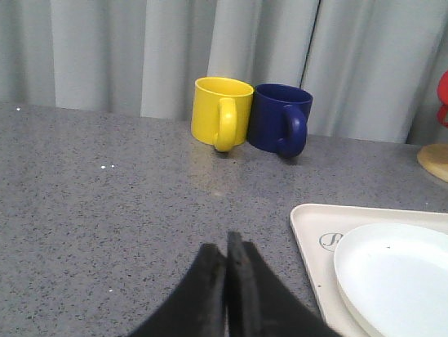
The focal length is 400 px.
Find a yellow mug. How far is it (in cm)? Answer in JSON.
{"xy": [221, 98], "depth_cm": 55.9}
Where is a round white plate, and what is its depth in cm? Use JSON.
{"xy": [412, 281], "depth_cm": 38.2}
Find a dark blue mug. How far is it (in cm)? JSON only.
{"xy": [281, 106], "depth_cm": 56.3}
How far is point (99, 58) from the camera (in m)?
0.626
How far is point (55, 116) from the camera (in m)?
0.617
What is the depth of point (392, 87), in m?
0.654
